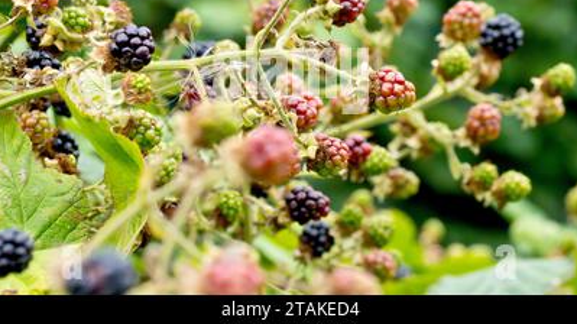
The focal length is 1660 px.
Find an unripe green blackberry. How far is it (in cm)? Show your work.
Location: (213, 123)
Edges: (190, 132), (237, 113)
Apparent size = sqrt((237 - 190)^2 + (132 - 113)^2) = 51 px
Physical size ≈ 1.4 cm
Distance = focal length * physical size / apparent size = 1660 * 1.4 / 51 = 45.6 cm
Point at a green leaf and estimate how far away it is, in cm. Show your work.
Location: (107, 148)
Edges: (81, 74), (136, 239)
Apparent size = sqrt((136 - 81)^2 + (239 - 74)^2) = 174 px
Physical size ≈ 6.0 cm
Distance = focal length * physical size / apparent size = 1660 * 6.0 / 174 = 57.2 cm
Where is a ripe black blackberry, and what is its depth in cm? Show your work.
Location: (103, 275)
Edges: (65, 284), (133, 269)
Apparent size = sqrt((133 - 65)^2 + (284 - 269)^2) = 70 px
Physical size ≈ 1.9 cm
Distance = focal length * physical size / apparent size = 1660 * 1.9 / 70 = 45.1 cm
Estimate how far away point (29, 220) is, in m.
0.586
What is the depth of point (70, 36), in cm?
60.4
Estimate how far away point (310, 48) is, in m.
0.620
